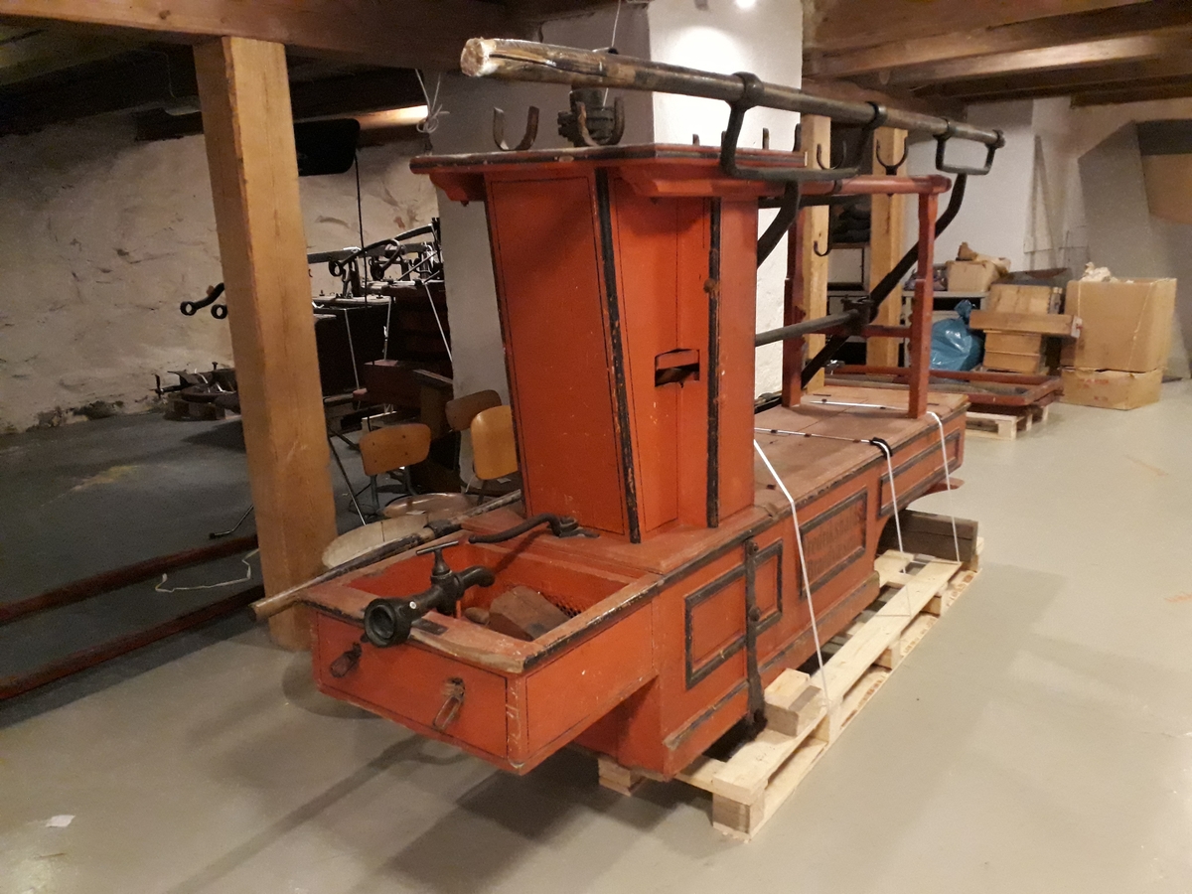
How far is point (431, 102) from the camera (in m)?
3.700
